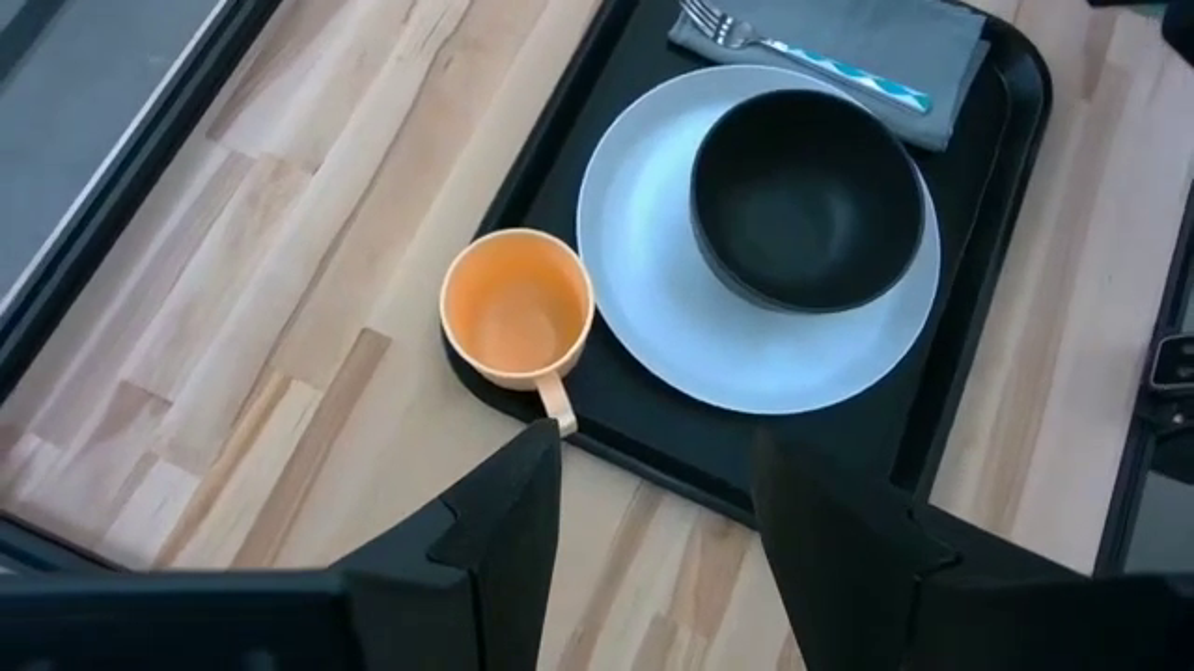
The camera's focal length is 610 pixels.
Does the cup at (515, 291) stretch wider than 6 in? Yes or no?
no
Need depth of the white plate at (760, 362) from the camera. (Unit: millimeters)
That's 433 mm.
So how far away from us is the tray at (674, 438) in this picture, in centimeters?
It's roughly 42.0 cm from the lens.
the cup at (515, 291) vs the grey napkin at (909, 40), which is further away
Looks like the grey napkin.
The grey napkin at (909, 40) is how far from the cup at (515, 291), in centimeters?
Roughly 38.5 cm in a straight line.
